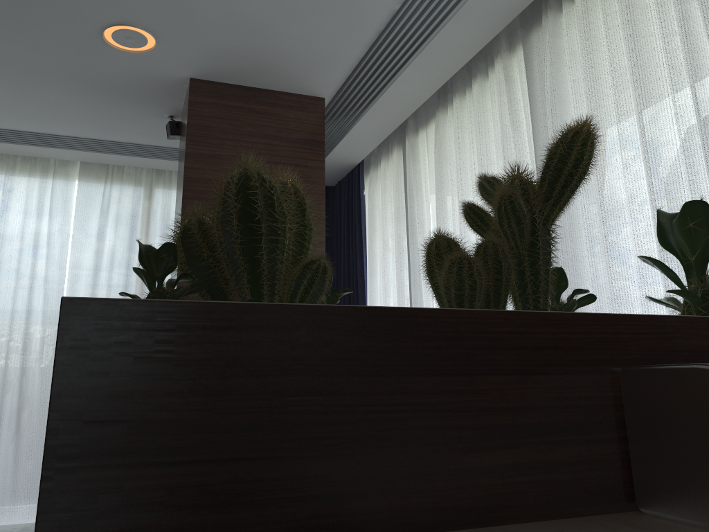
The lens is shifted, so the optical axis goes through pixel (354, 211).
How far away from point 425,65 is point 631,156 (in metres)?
1.38

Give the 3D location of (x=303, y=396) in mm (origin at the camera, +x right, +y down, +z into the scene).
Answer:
(-46, 166, 548)

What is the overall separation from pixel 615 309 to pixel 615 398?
1.71 meters

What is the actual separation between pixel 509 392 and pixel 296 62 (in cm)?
288

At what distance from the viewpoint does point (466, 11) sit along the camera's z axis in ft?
9.36

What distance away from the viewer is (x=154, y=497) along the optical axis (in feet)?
1.60

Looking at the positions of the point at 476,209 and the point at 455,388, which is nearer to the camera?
the point at 455,388

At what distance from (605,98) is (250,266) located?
2.19 metres

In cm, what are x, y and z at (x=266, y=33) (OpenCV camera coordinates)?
(-43, -87, 301)

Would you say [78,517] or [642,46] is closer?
[78,517]

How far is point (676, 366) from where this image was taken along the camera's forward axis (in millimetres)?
601

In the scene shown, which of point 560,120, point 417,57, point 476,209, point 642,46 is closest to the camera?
point 476,209

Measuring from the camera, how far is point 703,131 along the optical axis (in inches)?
76.0

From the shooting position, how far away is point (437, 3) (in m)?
2.81

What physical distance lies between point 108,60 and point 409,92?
1.68 metres

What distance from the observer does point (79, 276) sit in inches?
178

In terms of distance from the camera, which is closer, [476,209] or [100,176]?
[476,209]

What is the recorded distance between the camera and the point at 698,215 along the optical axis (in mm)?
874

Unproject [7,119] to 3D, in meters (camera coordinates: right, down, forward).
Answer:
(-2.23, -0.59, 3.92)

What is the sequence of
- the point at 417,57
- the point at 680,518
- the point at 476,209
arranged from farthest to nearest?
the point at 417,57 > the point at 476,209 > the point at 680,518

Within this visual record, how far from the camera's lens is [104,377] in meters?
0.50

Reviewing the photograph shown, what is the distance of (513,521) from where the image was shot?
1.92 feet

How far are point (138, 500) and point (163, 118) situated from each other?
371 cm
